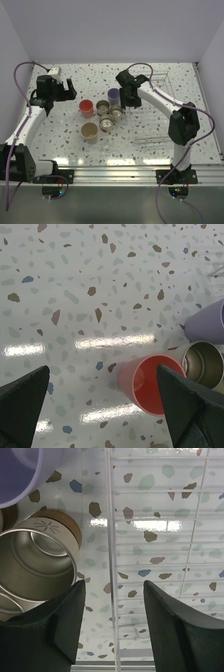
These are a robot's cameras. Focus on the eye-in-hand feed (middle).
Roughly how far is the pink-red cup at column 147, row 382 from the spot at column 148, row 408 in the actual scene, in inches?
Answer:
about 3.4 in
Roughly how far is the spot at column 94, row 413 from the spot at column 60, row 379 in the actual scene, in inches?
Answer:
about 3.2 in
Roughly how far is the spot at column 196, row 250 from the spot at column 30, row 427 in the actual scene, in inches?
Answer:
about 18.0 in
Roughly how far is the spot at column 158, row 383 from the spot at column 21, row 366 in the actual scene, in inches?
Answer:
about 9.1 in
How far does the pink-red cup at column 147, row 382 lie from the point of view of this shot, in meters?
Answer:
about 0.318 m
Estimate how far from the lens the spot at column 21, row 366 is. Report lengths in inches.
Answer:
about 11.3 in
